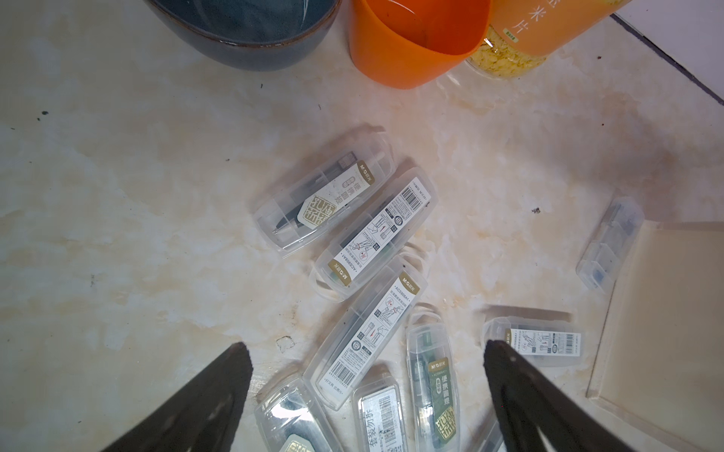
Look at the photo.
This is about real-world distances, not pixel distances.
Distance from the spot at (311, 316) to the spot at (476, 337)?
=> It comes to 17.8 cm.
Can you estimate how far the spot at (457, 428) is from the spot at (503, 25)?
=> Around 35.3 cm, point to point.
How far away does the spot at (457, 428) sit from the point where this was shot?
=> Somewhere near 24.4 cm.
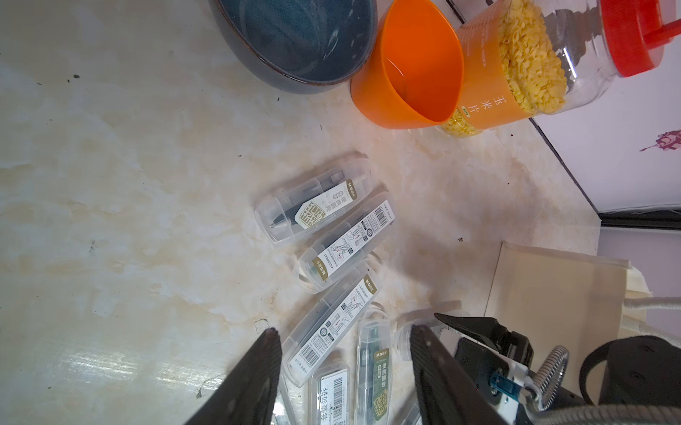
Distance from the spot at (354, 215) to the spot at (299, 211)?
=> It comes to 6.4 cm.
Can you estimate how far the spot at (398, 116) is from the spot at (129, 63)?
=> Around 22.7 cm, point to point.
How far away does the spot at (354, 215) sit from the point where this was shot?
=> Somewhere near 27.0 cm.
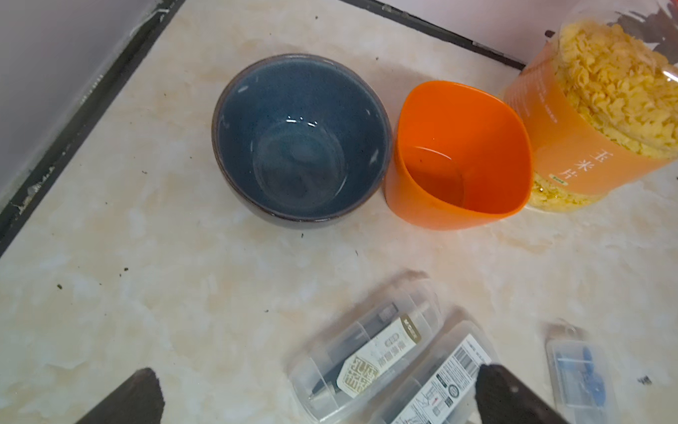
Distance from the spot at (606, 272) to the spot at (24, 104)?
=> It comes to 56.0 cm.
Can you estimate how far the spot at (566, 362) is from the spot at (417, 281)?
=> Around 14.0 cm, point to point.
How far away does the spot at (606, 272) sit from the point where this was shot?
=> Somewhere near 34.5 cm.
